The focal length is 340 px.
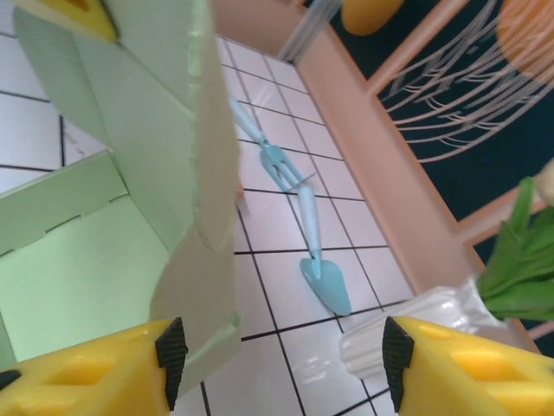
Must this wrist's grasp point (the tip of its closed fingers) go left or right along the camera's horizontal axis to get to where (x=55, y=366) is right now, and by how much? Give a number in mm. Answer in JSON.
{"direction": "left", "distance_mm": 45}

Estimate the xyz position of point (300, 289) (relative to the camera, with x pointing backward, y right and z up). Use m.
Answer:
(-0.440, 0.031, -0.099)

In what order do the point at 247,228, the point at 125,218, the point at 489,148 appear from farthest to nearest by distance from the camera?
the point at 489,148 → the point at 247,228 → the point at 125,218

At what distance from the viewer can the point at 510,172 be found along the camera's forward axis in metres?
0.508

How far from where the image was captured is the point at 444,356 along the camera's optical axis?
0.068 metres

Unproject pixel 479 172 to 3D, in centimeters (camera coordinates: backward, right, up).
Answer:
(-54.0, 32.4, 6.2)

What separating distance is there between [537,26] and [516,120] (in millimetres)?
135

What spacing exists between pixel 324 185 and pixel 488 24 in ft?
1.199

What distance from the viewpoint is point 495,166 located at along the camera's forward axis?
524mm

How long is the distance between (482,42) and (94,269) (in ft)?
2.094

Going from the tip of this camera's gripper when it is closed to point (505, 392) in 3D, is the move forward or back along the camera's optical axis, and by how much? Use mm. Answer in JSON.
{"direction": "back", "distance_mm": 36}

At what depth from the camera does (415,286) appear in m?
0.592

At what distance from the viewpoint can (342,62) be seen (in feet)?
2.539

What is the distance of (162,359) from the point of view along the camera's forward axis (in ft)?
0.258

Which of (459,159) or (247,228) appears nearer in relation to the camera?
(247,228)

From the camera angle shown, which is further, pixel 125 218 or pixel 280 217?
pixel 280 217

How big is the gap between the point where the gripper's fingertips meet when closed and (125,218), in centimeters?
18.5

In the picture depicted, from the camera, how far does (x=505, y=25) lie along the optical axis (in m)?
0.524

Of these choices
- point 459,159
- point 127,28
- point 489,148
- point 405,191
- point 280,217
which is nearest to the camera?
point 127,28

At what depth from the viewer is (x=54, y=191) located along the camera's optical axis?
219mm

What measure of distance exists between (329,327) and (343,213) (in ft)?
0.729

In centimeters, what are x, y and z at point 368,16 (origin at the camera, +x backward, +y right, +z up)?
(-72.5, 19.6, 41.8)

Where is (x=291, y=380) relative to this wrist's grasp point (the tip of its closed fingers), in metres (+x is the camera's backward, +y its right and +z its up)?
(-0.266, 0.013, -0.143)

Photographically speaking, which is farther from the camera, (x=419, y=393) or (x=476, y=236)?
(x=476, y=236)

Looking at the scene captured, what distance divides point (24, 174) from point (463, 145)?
0.604 meters

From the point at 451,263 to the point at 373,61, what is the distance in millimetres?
431

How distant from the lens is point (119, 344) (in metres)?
0.075
